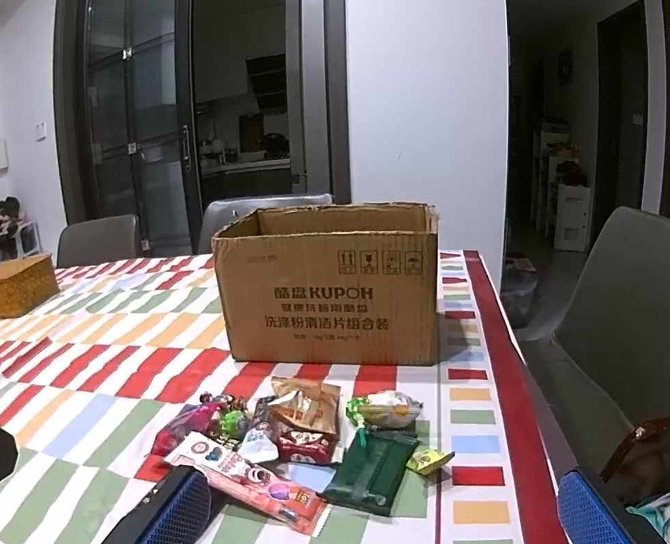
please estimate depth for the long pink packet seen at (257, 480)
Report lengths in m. about 0.274m
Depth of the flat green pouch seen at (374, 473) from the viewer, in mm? about 286mm
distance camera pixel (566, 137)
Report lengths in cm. about 353.9cm
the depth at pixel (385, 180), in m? about 1.597m
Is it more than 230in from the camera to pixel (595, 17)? nope
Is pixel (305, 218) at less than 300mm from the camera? nope
